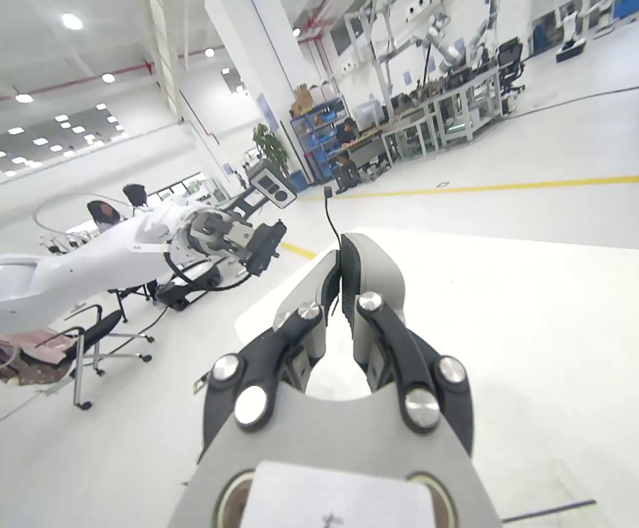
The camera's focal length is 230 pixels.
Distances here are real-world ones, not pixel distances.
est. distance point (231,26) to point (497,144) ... 4.375 metres
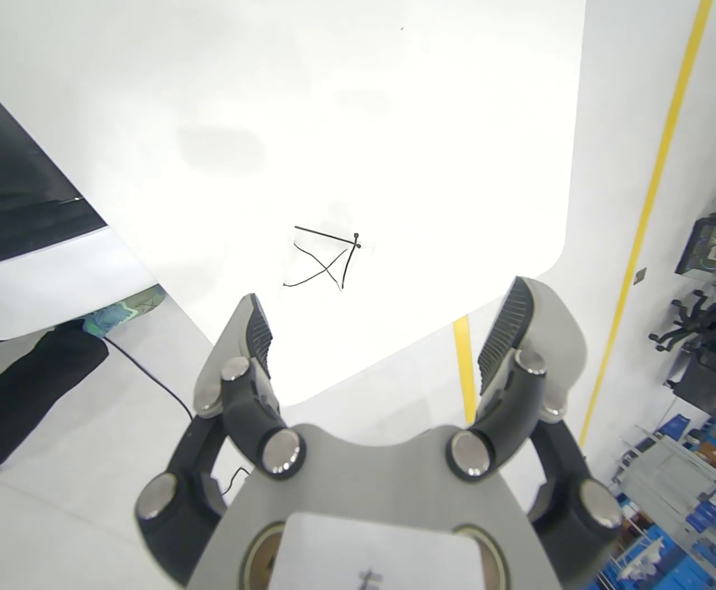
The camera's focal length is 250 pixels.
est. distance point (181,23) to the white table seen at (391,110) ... 0.193 metres
